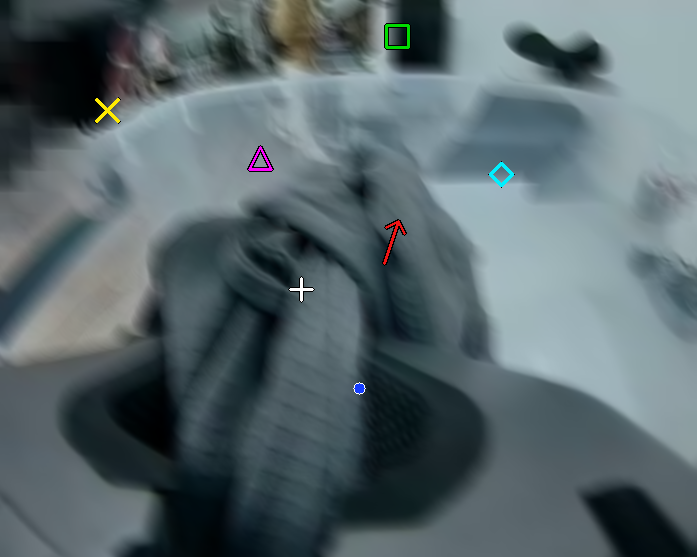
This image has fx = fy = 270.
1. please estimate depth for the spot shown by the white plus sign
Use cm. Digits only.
7.2
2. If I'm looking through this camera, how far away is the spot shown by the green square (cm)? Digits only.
87.2
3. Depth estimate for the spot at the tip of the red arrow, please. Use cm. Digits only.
8.3
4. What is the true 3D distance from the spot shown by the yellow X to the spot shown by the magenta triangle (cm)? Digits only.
16.6
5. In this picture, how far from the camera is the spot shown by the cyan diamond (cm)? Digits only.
27.8
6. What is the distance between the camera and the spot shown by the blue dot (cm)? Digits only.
7.6
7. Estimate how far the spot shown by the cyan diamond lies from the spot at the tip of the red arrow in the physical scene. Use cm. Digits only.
26.7
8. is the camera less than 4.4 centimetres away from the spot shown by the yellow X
no
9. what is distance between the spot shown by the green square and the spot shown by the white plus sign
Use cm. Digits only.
131.7
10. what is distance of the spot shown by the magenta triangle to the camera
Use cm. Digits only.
24.0
